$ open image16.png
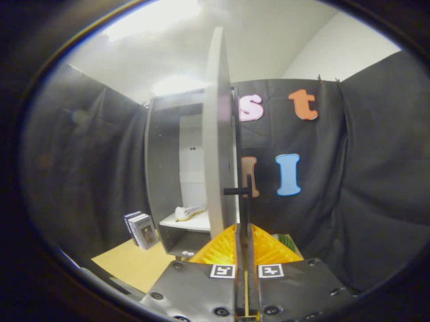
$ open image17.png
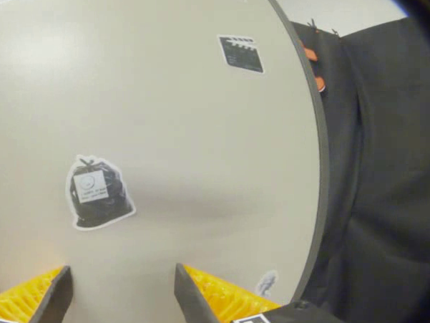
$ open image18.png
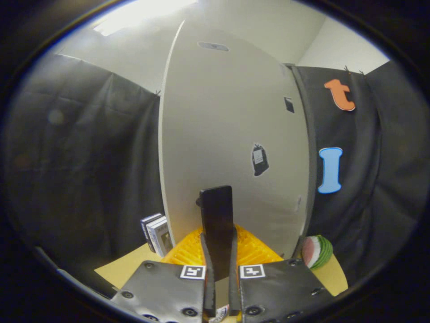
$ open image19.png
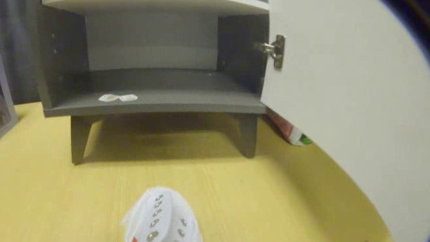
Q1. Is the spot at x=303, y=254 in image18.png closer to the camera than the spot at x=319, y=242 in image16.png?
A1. yes

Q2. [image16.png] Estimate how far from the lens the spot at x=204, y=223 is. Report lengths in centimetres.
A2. 56.6 centimeters

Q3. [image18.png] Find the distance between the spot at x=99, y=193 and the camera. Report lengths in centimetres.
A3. 62.4 centimeters

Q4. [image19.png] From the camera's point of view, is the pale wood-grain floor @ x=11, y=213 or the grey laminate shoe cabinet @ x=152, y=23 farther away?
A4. the grey laminate shoe cabinet

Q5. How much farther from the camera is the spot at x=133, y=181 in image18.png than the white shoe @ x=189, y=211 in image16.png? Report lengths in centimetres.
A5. 22.4 centimeters

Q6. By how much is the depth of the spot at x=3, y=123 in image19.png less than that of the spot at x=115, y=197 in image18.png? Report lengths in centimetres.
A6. 36.6 centimeters

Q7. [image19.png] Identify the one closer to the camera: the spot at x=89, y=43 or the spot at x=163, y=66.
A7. the spot at x=89, y=43

